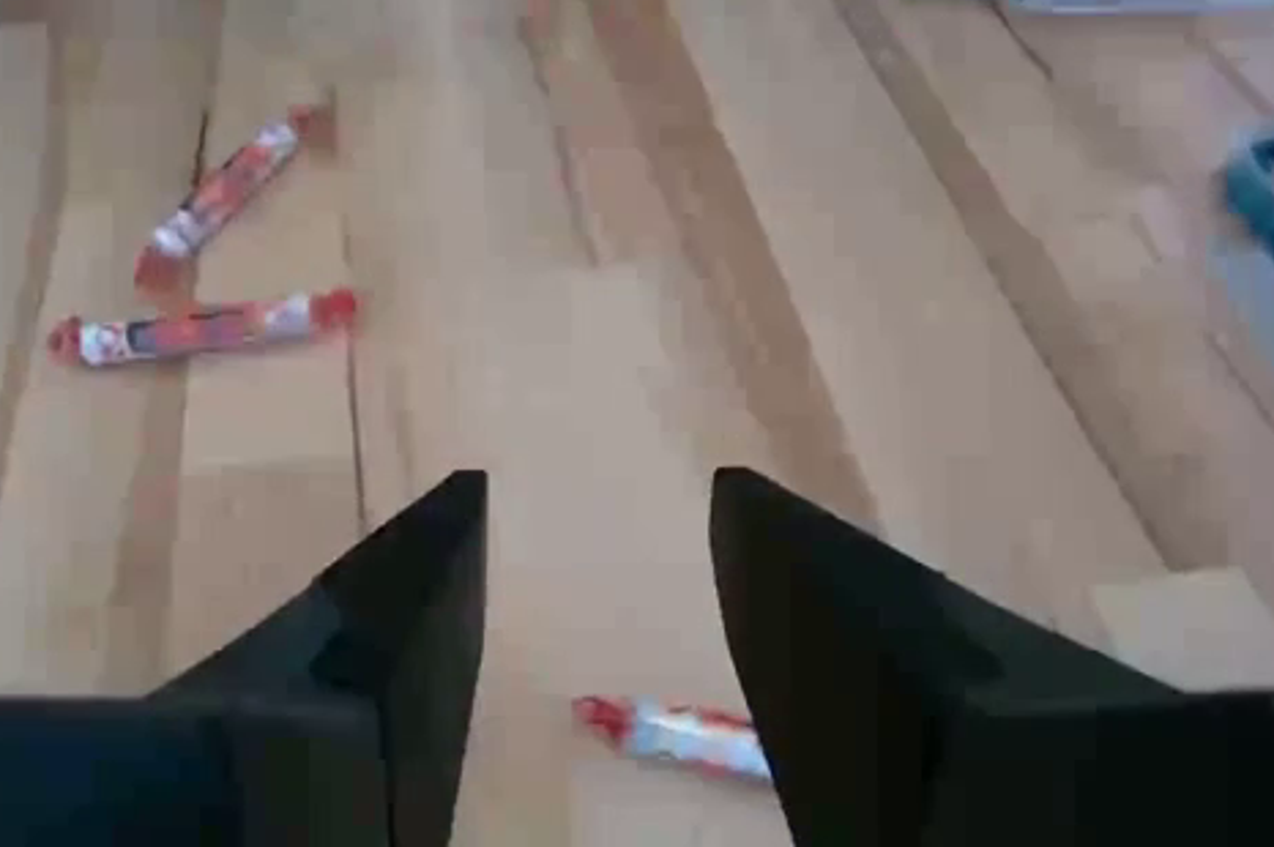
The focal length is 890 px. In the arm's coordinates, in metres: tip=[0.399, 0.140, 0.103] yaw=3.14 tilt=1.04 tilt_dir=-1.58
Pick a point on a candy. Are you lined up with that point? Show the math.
Candy: at (687, 736)
Where the gripper would land if lowered straight down: (566, 751)
Error right in the image ≈ 0.026 m
Error up in the image ≈ 0.001 m
Image right, in the arm's axes = (cos(yaw), sin(yaw)) = (cos(3.14), sin(3.14)) = (-1.000, 0.002)
Image up, in the arm's axes = (-sin(yaw), cos(yaw)) = (-0.002, -1.000)
Move = error right × image right + error up × image up = 0.026 × (-1.000, 0.002) + 0.001 × (-0.002, -1.000) = (-0.026, -0.001) m
Goal = tip + move = (0.399, 0.140) + (-0.026, -0.001) = (0.373, 0.139) m
Distance to move = √((-0.026)² + (-0.001)²) = 0.026 m
Lined up (within 0.02 m)? 0.026 ≥ 0.02, so no
